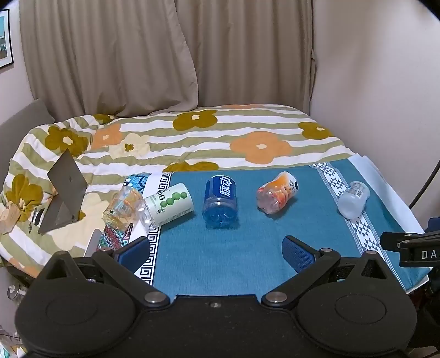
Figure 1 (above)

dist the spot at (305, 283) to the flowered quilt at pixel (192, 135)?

Straight line: 104.9 cm.

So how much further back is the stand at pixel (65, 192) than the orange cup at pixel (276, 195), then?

Depth difference is 23.3 cm.

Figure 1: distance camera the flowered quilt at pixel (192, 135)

Maybe 105.1 cm.

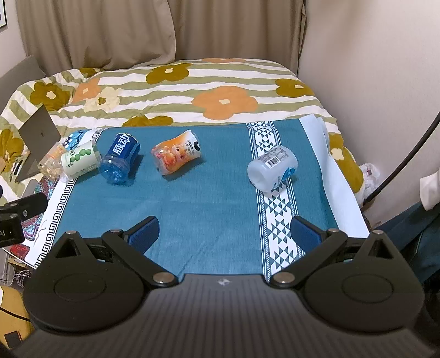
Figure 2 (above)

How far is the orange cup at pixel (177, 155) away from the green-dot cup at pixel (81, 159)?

Straight line: 21.2 cm.

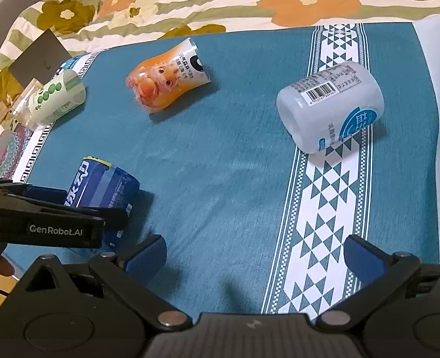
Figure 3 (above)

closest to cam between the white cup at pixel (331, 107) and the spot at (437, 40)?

The white cup at pixel (331, 107) is closer.

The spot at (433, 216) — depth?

About 17.2 cm from the camera.

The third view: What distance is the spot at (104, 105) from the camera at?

Around 37.2 cm.

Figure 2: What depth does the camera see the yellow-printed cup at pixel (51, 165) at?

Around 35.0 cm.

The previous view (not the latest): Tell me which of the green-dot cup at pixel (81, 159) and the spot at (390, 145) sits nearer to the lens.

The green-dot cup at pixel (81, 159) is closer.

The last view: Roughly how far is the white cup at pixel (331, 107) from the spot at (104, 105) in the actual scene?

About 31.6 cm.

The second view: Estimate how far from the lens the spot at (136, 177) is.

The spot at (136, 177) sits about 38.8 cm away.

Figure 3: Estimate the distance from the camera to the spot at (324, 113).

19.0 cm from the camera.

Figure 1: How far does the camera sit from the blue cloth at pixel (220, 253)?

Roughly 35.0 cm.

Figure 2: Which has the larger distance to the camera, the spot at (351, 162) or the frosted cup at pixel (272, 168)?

The farther one is the spot at (351, 162).

